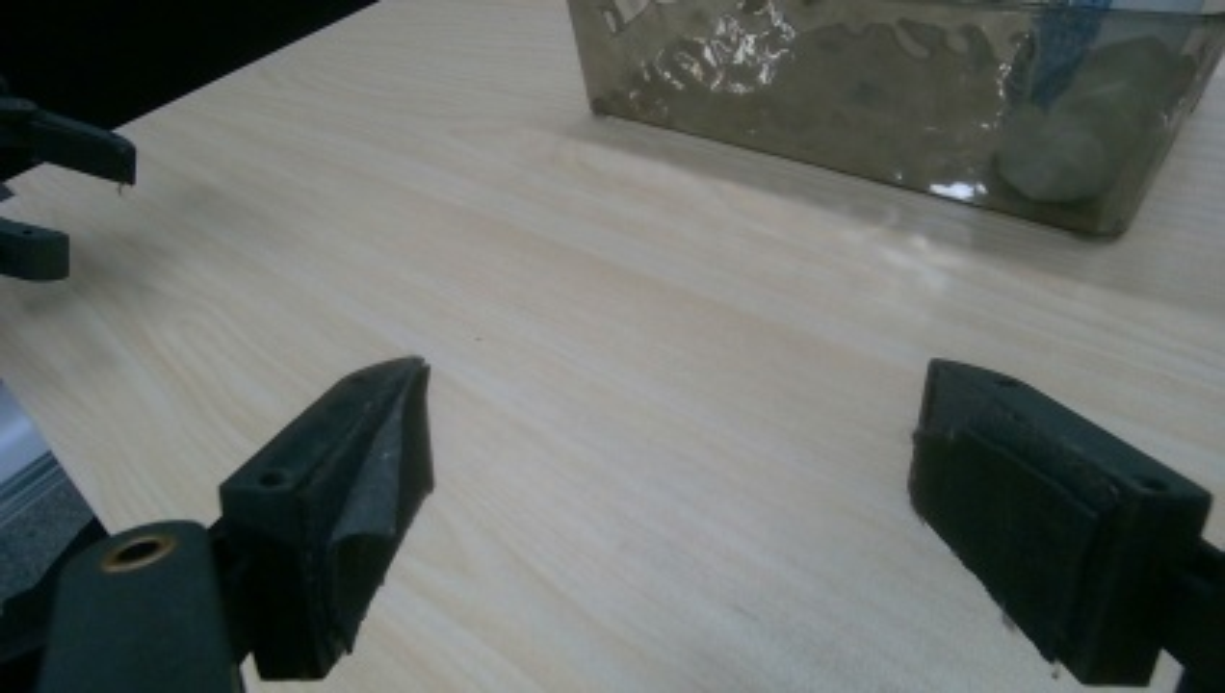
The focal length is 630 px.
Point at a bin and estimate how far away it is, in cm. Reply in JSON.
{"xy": [899, 99], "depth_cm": 23.3}
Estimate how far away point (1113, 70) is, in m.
0.185
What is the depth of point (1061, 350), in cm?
19.6
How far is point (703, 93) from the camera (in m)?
0.292
